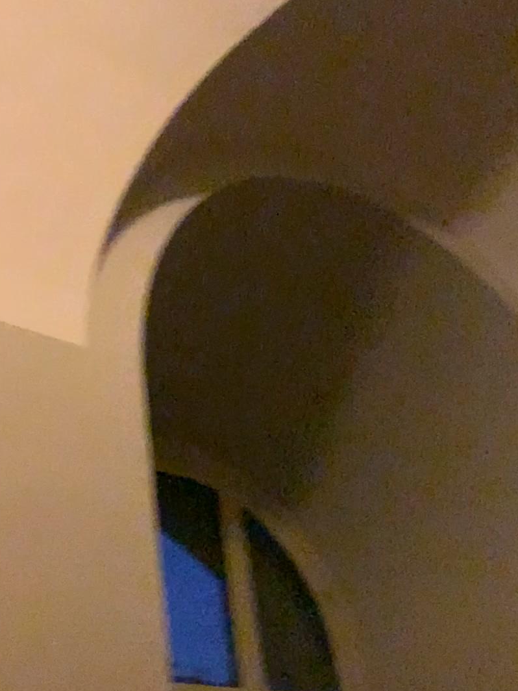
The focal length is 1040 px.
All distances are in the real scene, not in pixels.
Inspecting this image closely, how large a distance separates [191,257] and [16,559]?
1739 mm

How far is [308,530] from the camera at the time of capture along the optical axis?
15.0 ft

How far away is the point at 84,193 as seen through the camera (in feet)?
8.39

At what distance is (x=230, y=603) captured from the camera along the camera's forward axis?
421cm

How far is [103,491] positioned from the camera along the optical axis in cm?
219

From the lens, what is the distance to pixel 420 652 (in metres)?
4.21

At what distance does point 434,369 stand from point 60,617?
2.51m

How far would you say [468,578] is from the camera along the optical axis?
13.7 feet

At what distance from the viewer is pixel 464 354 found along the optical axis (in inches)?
163

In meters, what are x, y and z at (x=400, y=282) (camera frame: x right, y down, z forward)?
(0.55, -0.25, 4.01)

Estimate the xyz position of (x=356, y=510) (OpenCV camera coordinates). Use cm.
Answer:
(43, 72, 447)

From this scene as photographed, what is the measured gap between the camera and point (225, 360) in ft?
13.6

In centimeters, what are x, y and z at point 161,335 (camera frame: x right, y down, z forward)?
(-36, -4, 389)

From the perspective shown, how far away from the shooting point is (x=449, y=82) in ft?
11.8
